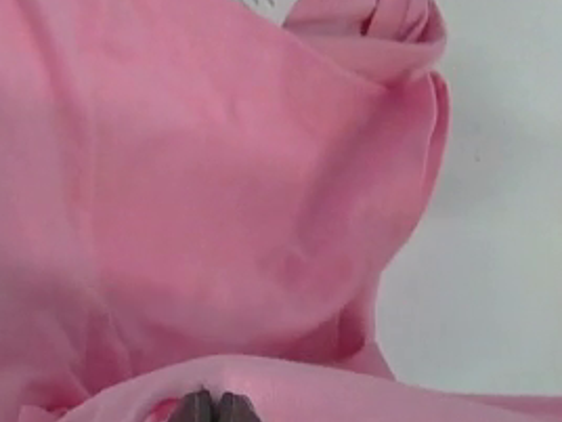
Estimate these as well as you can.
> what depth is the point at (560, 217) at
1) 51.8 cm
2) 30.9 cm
1
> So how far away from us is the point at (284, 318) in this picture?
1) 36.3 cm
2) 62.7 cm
1
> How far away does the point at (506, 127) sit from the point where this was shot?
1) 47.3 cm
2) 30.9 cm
1
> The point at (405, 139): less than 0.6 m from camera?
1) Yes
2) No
1
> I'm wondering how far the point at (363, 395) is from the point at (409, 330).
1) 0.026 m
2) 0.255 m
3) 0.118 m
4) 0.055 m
2
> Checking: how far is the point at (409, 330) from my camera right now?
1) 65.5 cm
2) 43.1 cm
2
